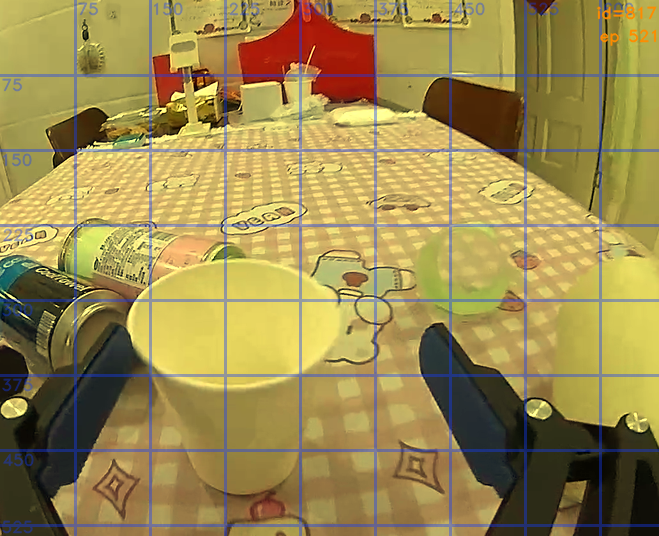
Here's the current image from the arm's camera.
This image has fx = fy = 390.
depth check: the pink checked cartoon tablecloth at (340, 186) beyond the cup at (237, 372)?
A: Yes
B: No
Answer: A
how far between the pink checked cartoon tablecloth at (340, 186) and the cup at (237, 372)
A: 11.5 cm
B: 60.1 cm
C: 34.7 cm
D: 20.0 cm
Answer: C
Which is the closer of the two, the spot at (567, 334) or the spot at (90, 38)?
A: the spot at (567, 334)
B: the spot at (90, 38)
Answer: A
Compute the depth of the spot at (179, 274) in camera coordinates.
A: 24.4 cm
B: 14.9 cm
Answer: B
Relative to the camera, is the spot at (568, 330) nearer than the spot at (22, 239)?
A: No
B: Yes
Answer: B
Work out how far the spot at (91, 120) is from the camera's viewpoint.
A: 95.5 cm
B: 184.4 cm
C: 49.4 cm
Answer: A
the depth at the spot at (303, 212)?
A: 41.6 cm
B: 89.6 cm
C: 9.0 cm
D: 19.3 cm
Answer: A
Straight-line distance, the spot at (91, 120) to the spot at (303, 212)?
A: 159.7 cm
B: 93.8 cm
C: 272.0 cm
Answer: B
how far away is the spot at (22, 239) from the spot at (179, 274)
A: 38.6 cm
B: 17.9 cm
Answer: A
